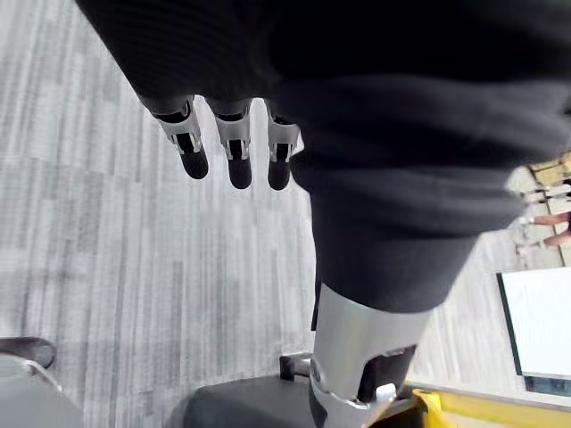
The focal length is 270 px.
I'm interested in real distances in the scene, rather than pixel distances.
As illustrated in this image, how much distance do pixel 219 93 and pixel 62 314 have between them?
550 mm

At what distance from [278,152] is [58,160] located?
0.520 m

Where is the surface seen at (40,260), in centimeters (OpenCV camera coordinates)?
(-41.5, 6.2, 44.5)

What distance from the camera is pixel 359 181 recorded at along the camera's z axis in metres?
0.061

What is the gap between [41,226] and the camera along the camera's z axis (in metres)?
0.452

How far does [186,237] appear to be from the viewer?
595 mm

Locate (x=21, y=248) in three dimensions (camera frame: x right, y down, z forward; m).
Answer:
(-0.435, 0.041, 0.433)

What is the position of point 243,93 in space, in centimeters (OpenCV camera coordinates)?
(-1.5, -3.9, 8.0)

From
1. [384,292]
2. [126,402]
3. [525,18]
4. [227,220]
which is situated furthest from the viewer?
[227,220]

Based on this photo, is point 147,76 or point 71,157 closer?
point 147,76

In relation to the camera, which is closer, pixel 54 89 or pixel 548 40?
pixel 548 40

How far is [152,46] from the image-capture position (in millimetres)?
64

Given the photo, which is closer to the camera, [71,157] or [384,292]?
[384,292]

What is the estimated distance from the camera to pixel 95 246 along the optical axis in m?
0.493

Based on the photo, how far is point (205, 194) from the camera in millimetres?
638

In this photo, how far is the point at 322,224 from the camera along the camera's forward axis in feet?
0.245

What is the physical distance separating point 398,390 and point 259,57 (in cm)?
13.4

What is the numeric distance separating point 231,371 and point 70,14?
0.808 metres

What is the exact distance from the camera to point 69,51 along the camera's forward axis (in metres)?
0.516

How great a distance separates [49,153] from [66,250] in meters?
0.172

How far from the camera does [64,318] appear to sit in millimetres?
451

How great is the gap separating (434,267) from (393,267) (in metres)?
0.011

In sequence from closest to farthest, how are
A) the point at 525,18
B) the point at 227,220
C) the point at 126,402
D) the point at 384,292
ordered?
the point at 525,18 < the point at 384,292 < the point at 126,402 < the point at 227,220
